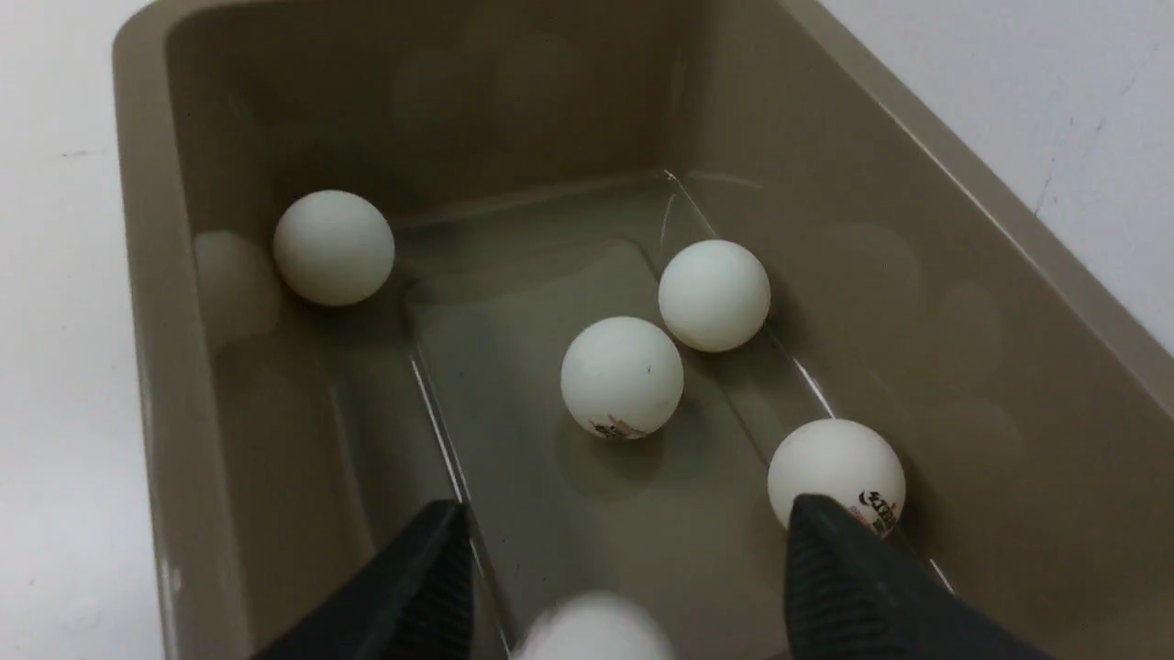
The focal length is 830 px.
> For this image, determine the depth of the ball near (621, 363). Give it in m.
I'd estimate 0.267 m.
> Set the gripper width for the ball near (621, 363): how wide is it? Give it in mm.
40 mm, roughly.
